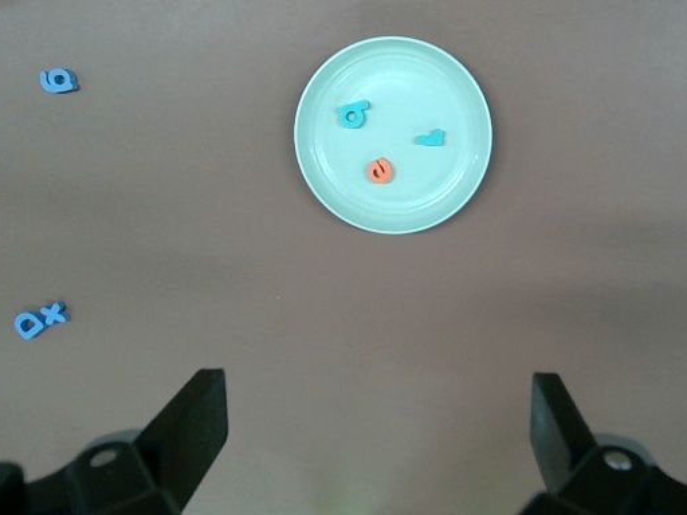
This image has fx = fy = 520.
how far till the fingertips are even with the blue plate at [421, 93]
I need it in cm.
approximately 38 cm

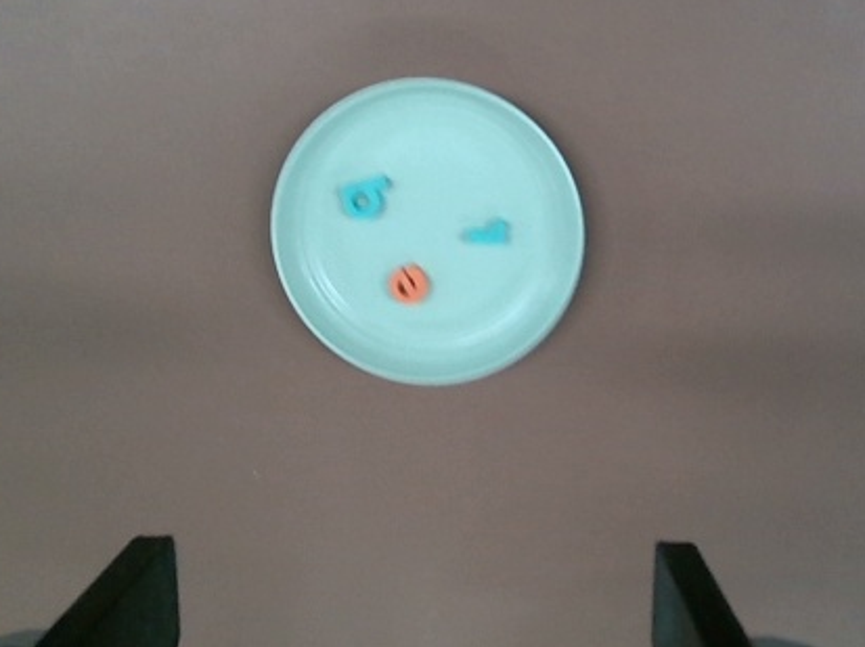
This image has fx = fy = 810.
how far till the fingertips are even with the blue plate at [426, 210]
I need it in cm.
approximately 38 cm

